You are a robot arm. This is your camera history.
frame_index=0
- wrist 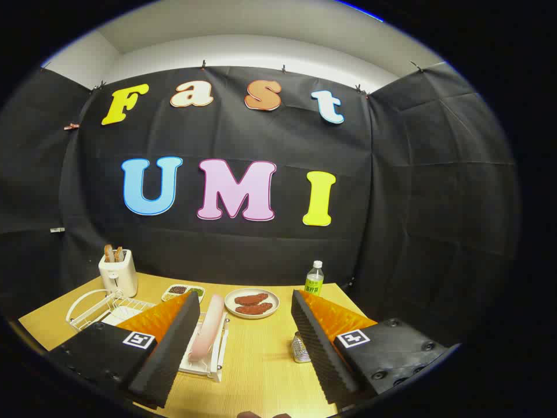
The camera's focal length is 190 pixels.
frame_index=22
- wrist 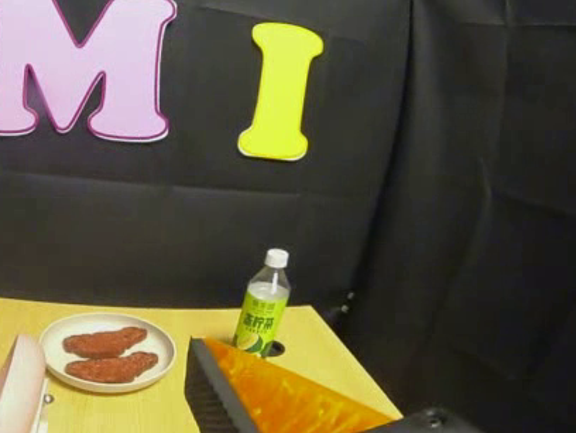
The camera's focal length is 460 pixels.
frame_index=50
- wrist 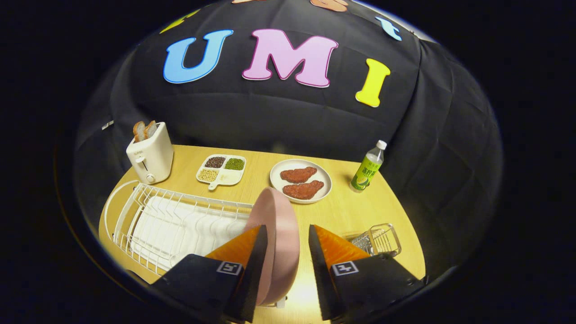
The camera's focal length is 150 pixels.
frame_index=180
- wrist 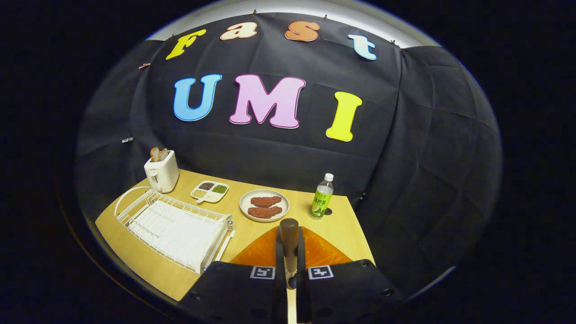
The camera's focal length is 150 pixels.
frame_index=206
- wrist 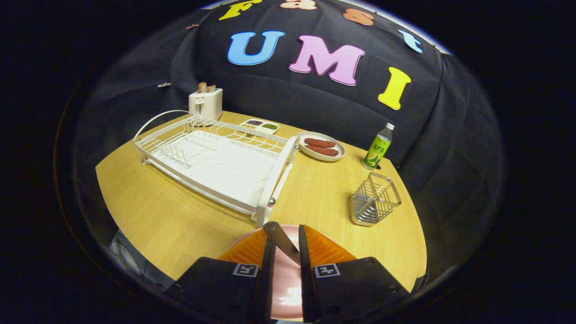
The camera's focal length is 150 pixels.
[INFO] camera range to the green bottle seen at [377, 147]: 45.8cm.
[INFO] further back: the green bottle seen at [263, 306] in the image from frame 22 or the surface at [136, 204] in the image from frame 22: The surface at [136, 204] in the image from frame 22.
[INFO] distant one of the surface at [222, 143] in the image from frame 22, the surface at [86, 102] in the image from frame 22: The surface at [222, 143] in the image from frame 22.
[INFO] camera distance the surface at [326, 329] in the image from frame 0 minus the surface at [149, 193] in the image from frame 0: -62.9cm.
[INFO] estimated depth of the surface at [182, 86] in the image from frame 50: 37.2cm.
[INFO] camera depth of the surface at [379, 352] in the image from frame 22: 112.8cm.
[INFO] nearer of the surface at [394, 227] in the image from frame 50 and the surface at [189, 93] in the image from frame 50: The surface at [394, 227] in the image from frame 50.
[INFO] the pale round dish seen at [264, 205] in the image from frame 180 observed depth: 55.3cm.
